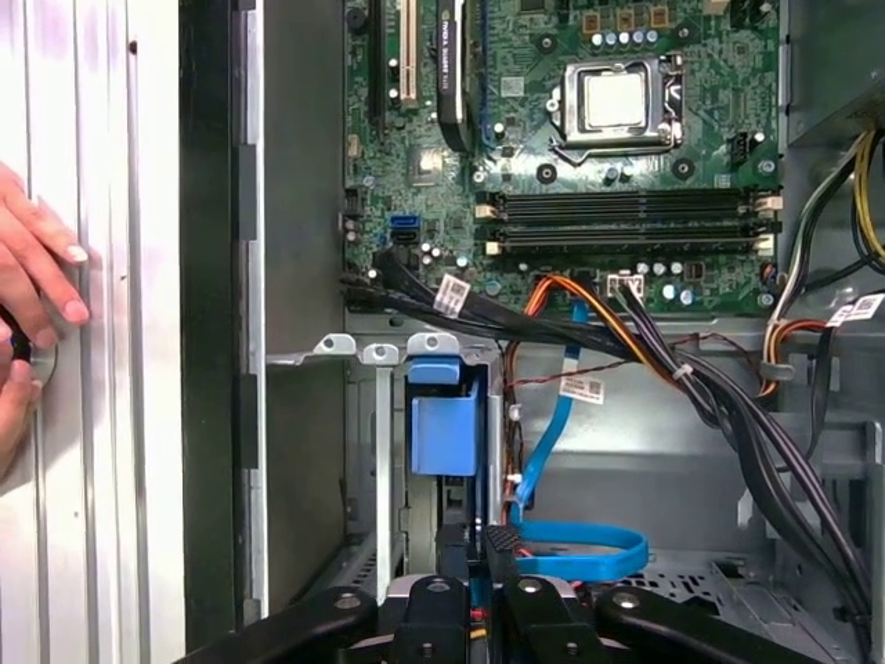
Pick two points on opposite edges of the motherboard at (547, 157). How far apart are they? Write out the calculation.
Real size ≈ 24.6 cm
Opposite edges: (346, 157), (779, 157)
Size in the image = 779 - 346 = 433 px
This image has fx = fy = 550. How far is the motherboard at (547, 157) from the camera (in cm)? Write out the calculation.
Distance from the camera = focal length * real size / size in the image = 550 * 24.6 / 433 = 31.2 cm
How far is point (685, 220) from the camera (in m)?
0.300
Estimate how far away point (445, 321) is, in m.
0.268
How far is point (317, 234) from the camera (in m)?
0.283
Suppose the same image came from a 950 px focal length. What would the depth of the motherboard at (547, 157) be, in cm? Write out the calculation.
Distance from the camera = focal length * real size / size in the image = 950 * 24.6 / 433 = 54.0 cm
